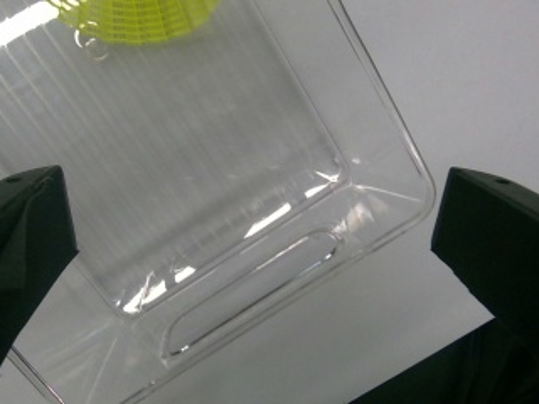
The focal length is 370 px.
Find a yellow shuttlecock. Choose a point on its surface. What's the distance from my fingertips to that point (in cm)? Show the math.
Where the fingertips would meet: pixel (253, 186), depth ≈ 10.8 cm
Yellow shuttlecock: pixel (125, 21), depth ≈ 16.9 cm
Forward = object depth - fingertip depth = 16.9 - 10.8 = 6.1 cm
Right of the fingertips ≈ -5.7 cm
Down from the fingertips ≈ -8.0 cm
Straight-line distance = √(forward² + right² + down²) = √(6.1² + (-5.7)² + (-8.0)²) = 11.6 cm
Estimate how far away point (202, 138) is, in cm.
18.9
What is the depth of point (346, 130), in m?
0.197
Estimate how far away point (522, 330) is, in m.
0.071
